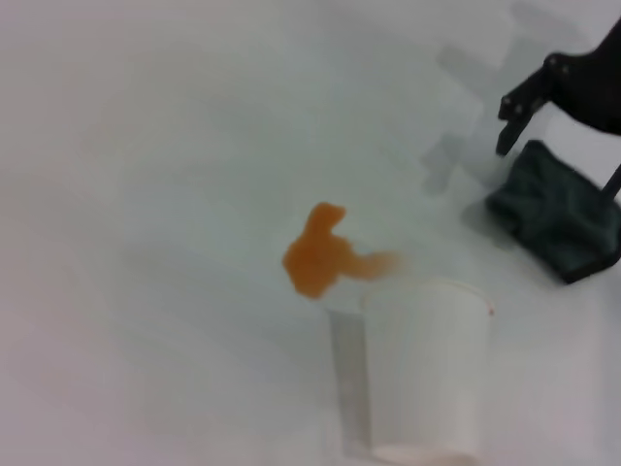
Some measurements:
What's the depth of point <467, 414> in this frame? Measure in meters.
0.281 m.
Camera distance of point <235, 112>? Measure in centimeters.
43.1 cm.
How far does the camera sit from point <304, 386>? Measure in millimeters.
327 mm.
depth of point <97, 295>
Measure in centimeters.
32.3 cm.
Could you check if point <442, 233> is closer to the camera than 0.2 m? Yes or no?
No.
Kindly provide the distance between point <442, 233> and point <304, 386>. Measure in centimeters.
16.2 cm.
